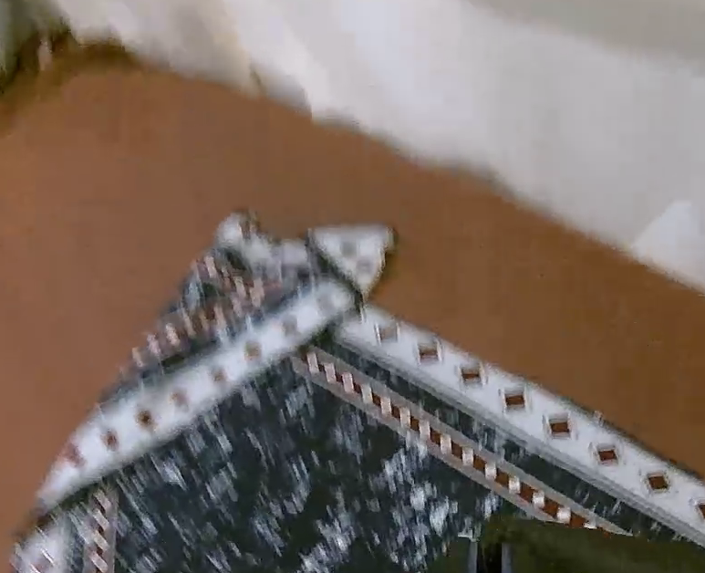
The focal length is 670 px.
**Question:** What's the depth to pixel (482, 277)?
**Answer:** 332 millimetres

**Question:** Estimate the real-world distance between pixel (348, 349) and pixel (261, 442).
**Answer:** 58 millimetres

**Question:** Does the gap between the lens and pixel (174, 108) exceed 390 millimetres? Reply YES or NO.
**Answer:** YES

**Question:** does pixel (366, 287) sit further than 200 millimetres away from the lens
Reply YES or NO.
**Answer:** YES

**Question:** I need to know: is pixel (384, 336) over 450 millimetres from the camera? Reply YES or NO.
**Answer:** NO

